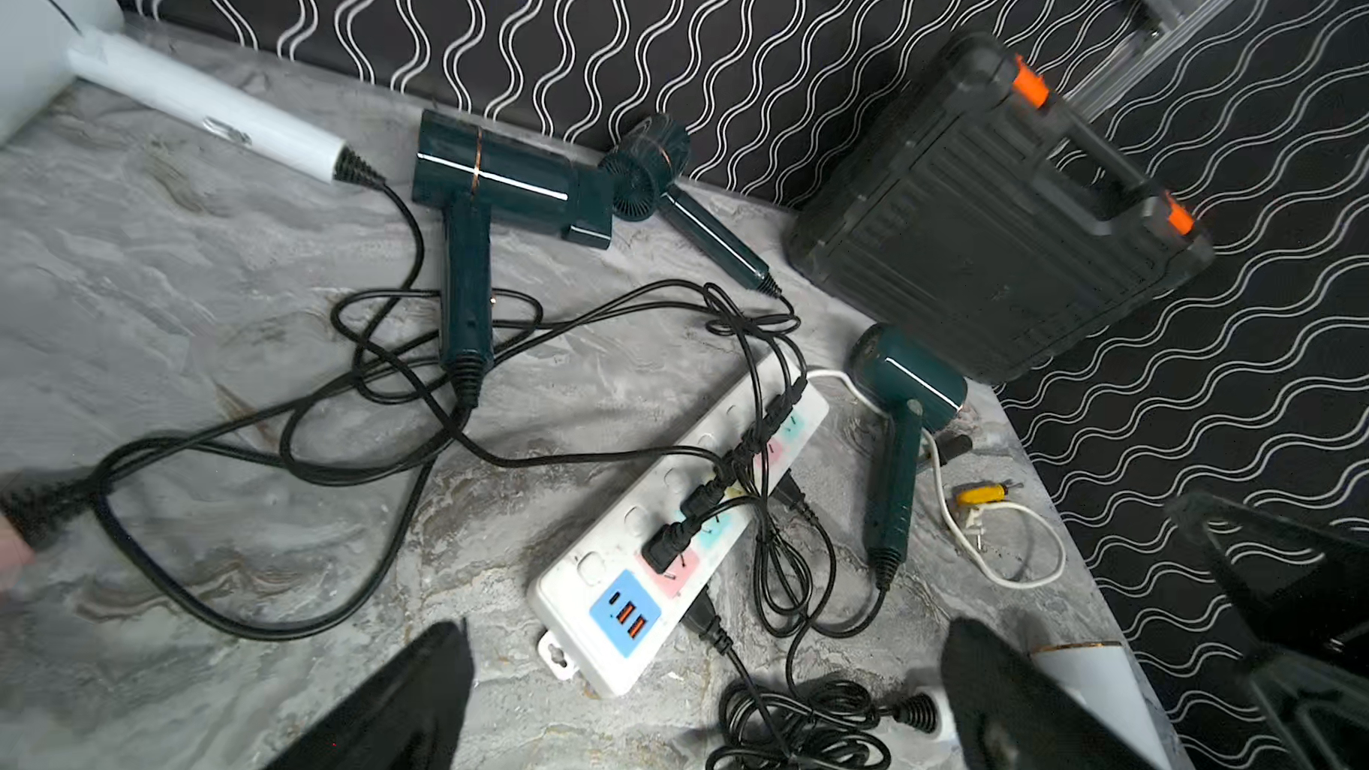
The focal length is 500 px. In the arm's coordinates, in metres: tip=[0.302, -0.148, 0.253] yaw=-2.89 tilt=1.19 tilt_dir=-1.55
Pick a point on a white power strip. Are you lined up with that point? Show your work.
White power strip: pixel (608, 607)
Going straight down, the gripper lands at: (476, 737)
Offset right in the image ≈ 0.052 m
Offset up in the image ≈ 0.058 m
Image right, in the arm's axes = (cos(yaw), sin(yaw)) = (cos(-2.89), sin(-2.89)) = (-0.969, -0.249)
Image up, in the arm's axes = (-sin(yaw), cos(yaw)) = (0.249, -0.969)
Move = offset right × image right + offset up × image up = 0.052 × (-0.969, -0.249) + 0.058 × (0.249, -0.969) = (-0.036, -0.069) m
Goal = tip + move = (0.302, -0.148) + (-0.036, -0.069) = (0.266, -0.217) m
Distance to move = √((-0.036)² + (-0.069)²) = 0.078 m
Lined up (within 0.02 m)? 0.078 ≥ 0.02, so no
